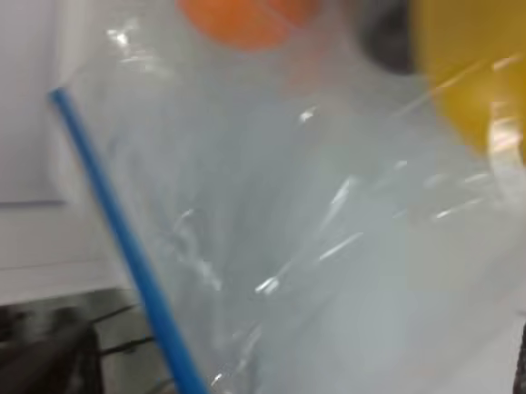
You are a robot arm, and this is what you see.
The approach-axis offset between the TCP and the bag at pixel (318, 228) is 0.21m.
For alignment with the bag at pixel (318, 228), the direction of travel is right.
